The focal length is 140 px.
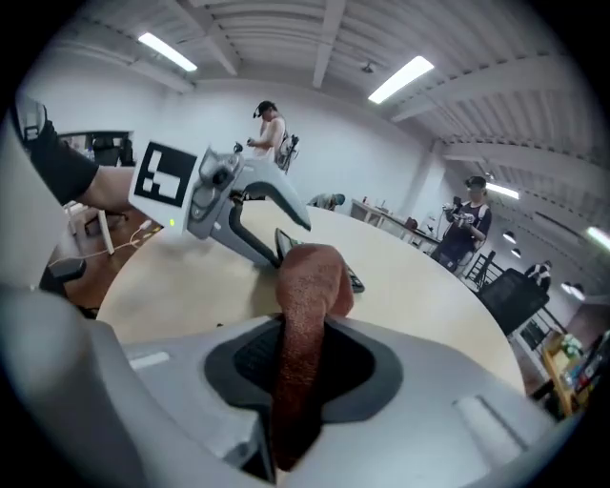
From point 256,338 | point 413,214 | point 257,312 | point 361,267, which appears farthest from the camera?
point 413,214

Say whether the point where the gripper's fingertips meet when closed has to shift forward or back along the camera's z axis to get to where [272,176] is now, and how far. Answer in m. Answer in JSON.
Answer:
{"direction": "forward", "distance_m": 0.044}

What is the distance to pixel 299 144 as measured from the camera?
8.760 ft

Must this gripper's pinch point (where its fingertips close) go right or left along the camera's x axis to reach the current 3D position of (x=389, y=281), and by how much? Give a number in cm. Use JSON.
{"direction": "right", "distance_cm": 19.9}

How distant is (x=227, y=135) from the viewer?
2.485 m

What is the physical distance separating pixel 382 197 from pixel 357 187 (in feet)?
2.386

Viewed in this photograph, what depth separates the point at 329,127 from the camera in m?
2.508

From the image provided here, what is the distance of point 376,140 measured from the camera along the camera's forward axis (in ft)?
8.582

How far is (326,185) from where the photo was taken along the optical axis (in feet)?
10.138

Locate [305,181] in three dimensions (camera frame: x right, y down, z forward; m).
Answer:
(-0.015, -1.389, 3.036)

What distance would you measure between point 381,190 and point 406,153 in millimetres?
1134

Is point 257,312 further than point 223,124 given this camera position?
No

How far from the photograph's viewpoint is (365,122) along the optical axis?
2431mm

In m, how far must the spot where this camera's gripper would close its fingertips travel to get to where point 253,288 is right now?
0.101

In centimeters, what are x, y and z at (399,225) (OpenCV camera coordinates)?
(127.7, -25.5, 174.9)

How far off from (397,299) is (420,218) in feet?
13.680

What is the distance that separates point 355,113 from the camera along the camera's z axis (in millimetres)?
2347

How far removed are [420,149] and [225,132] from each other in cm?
465.1

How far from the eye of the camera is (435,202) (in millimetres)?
3026

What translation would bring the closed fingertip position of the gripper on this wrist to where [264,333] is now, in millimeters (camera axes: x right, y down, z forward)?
(-20, 4, -25)

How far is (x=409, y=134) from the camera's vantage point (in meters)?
2.480

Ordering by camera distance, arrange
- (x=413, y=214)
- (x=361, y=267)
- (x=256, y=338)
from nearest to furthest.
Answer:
(x=256, y=338) < (x=361, y=267) < (x=413, y=214)

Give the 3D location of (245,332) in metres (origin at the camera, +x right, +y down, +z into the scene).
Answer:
(-0.038, 0.055, 0.078)

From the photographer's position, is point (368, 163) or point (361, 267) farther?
point (368, 163)

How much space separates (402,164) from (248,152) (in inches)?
142.46

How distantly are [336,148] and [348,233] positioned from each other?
3.050 metres

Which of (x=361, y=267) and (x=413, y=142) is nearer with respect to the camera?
(x=361, y=267)
